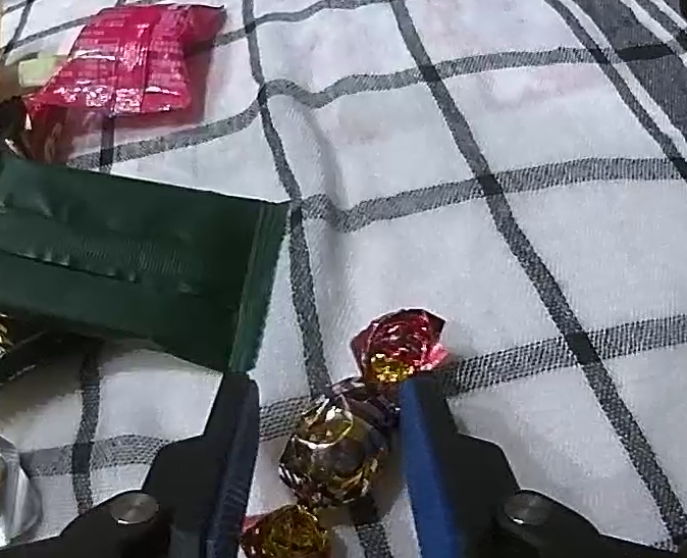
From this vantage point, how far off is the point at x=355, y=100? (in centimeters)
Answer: 19.7 cm
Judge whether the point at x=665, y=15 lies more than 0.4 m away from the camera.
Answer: no
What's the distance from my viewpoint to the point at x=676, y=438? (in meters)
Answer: 0.122 m
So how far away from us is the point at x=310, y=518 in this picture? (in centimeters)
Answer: 11.7 cm
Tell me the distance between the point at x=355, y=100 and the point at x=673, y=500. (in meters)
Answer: 0.149 m
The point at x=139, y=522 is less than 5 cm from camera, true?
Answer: no
